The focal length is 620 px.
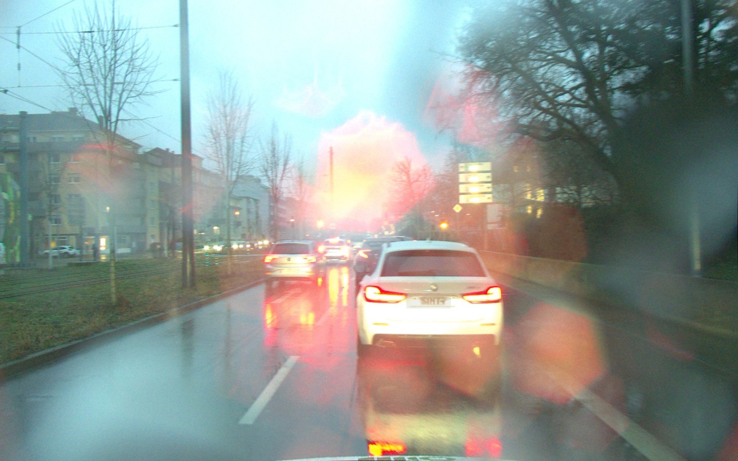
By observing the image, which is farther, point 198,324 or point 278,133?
point 278,133

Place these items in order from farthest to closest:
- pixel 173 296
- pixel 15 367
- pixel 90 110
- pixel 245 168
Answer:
pixel 245 168 → pixel 173 296 → pixel 90 110 → pixel 15 367

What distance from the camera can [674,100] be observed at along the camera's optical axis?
1297 cm

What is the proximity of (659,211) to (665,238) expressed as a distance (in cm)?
82

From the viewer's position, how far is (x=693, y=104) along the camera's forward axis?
1320 cm

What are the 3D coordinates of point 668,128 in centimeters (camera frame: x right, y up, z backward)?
(625, 198, -1320)

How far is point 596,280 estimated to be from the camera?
46.6ft

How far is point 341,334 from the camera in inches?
282

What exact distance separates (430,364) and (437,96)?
28.6m

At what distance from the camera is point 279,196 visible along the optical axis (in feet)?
109

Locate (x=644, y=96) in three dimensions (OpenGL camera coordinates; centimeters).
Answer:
(583, 269, -1340)

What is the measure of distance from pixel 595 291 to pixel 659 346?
18.3ft

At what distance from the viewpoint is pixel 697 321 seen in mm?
9647

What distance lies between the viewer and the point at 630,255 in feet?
54.2

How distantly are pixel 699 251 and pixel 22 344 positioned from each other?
10.9 m

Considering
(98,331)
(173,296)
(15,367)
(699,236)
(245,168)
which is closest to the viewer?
(15,367)

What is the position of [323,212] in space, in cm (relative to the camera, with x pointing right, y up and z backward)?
(-501, 136, -6021)

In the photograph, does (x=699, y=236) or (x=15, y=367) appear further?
(x=699, y=236)

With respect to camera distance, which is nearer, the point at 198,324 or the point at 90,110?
the point at 198,324

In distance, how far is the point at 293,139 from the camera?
33.1m

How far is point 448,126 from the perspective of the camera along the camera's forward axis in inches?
1355

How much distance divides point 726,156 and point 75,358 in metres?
12.2

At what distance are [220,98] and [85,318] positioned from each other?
13.1 m
